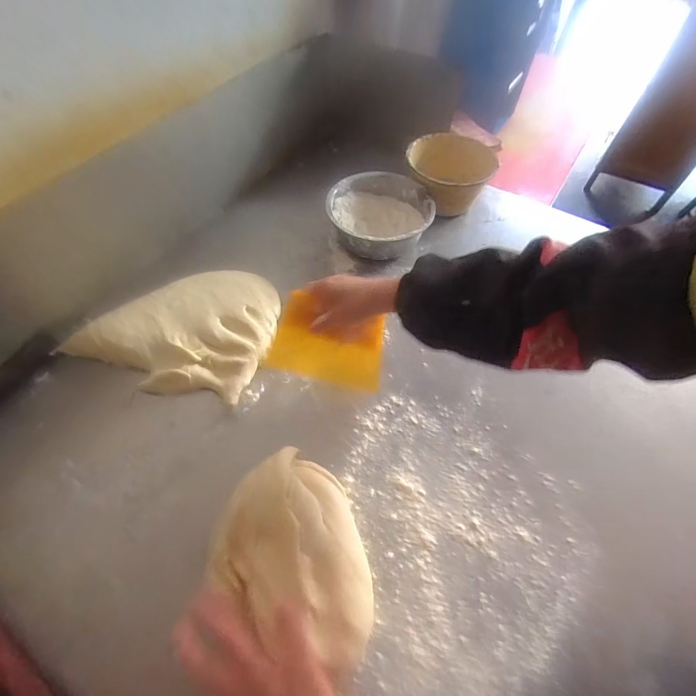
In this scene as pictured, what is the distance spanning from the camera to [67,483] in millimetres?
458

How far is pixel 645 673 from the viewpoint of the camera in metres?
0.37

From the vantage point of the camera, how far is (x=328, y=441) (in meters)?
0.50

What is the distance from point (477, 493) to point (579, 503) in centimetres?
12.1

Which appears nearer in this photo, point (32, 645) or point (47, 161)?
point (32, 645)

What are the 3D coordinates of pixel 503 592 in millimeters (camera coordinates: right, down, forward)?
(168, 263, 404)

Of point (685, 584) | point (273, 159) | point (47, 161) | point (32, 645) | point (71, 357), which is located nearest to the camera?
point (32, 645)

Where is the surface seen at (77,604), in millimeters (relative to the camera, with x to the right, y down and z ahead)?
(-282, 267, 390)

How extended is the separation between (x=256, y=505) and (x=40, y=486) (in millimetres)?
296

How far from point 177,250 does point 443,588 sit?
636 millimetres

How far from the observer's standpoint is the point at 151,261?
0.62 meters

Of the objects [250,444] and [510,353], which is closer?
[510,353]

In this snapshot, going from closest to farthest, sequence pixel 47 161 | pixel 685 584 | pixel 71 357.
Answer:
1. pixel 685 584
2. pixel 47 161
3. pixel 71 357

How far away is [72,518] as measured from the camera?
1.436 ft

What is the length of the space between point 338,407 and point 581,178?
94.41 inches

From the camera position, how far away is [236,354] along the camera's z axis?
0.54 metres

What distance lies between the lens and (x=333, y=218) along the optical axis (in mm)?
645

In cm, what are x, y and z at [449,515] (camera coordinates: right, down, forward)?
(12.0, 19.9, 44.5)

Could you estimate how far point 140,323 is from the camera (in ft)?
1.80

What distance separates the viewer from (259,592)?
1.139ft

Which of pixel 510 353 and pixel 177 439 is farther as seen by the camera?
pixel 177 439

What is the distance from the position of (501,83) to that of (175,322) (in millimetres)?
1186

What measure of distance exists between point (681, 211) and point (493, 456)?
8.197 ft
